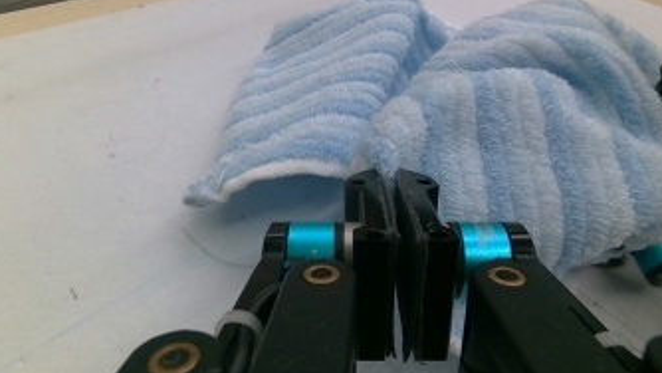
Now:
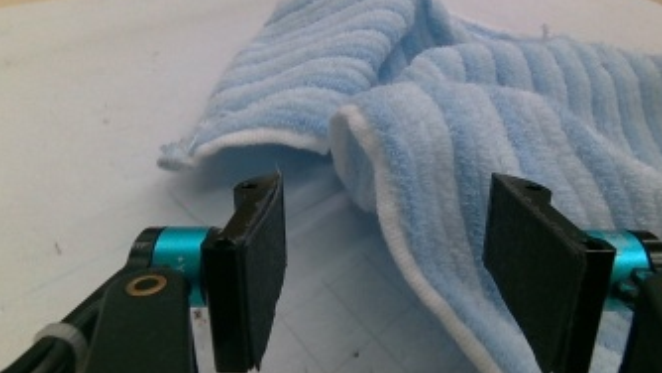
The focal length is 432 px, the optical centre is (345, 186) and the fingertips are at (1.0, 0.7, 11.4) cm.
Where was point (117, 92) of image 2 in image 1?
[122, 123]
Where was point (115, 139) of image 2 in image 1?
[123, 174]
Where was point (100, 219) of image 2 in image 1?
[114, 259]
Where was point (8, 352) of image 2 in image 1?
out of view
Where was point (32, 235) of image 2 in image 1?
[47, 280]
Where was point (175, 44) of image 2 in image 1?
[175, 70]
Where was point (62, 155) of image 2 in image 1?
[71, 193]
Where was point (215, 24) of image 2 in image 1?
[213, 47]
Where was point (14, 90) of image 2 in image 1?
[18, 126]
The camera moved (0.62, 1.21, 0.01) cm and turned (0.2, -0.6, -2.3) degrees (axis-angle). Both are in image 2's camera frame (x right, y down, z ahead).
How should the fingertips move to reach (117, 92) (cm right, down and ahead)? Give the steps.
Same point in image 1: (122, 123)
Lens distortion: small
Without the rotation = (122, 123) rotated by (-0.2, 0.6, 2.3) degrees = (130, 116)
Shift in y = 116 - 92 = 24 px
Pixels from centre = 116 - 186 = -70 px
Depth = (focal length · move down - pixels from centre · move ahead) / shift = (432 · 1.21 - (-70) · 0.01) / 24 = (522.72 - (-0.7)) / 24 = 523.42 / 24 = 21.8 cm
Right of the camera = (x - centre x) · depth / focal length = (117 - 345) · 21.8 / 432 = -11.5 cm
Down from the camera = (y - centre y) · depth / focal length = (92 - 186) · 21.8 / 432 = -4.7 cm
From the fingertips = (right, down, depth) - fingertips = (-11.5, -4.7, 21.8) - (1.0, 0.7, 11.4) = (-12.5, -5.4, 10.4) cm
Would the fingertips close on that exact spot? no
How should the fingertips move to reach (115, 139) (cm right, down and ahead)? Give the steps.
Same point in image 1: (123, 174)
Lens distortion: small
Without the rotation = (123, 174) rotated by (-0.2, 0.6, 2.3) degrees = (129, 167)
Shift in y = 167 - 139 = 28 px
Pixels from centre = 167 - 186 = -19 px
Depth = (focal length · move down - pixels from centre · move ahead) / shift = (432 · 1.21 - (-19) · 0.01) / 28 = (522.72 - (-0.19)) / 28 = 522.91 / 28 = 18.7 cm
Right of the camera = (x - centre x) · depth / focal length = (115 - 345) · 18.7 / 432 = -10.0 cm
Down from the camera = (y - centre y) · depth / focal length = (139 - 186) · 18.7 / 432 = -2.0 cm
From the fingertips = (right, down, depth) - fingertips = (-10.0, -2.0, 18.7) - (1.0, 0.7, 11.4) = (-11.0, -2.7, 7.3) cm
Would the fingertips close on that exact spot? no
